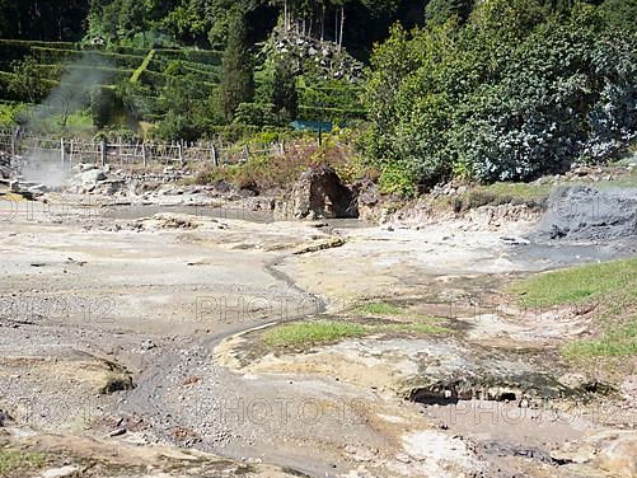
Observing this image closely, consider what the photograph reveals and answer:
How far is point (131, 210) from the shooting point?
125ft

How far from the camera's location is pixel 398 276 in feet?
61.5

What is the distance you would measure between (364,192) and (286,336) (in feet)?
85.4

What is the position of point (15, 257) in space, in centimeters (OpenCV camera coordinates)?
(-851, 52, 2011)

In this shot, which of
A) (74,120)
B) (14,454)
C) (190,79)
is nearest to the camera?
(14,454)

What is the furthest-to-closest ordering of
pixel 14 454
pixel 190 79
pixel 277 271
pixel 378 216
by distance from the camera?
pixel 190 79 > pixel 378 216 > pixel 277 271 > pixel 14 454

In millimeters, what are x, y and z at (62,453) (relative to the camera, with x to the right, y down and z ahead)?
(-2678, 2245, 7484)

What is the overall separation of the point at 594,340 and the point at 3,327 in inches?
420

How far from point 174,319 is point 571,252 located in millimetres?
13237

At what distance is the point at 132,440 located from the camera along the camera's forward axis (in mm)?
8665

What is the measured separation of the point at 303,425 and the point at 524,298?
851 cm

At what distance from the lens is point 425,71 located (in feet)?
113

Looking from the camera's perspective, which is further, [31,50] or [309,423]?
[31,50]

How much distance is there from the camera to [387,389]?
33.4 ft

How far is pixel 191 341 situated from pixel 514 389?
5899mm

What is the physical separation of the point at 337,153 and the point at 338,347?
32586 millimetres

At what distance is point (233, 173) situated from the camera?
1794 inches

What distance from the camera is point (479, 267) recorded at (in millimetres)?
20093

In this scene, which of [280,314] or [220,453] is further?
[280,314]

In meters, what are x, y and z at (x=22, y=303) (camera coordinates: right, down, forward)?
(-6.25, 1.35, 15.09)

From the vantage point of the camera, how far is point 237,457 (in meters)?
8.47

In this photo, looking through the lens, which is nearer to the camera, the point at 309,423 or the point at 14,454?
the point at 14,454

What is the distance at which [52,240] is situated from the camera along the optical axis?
77.9 feet
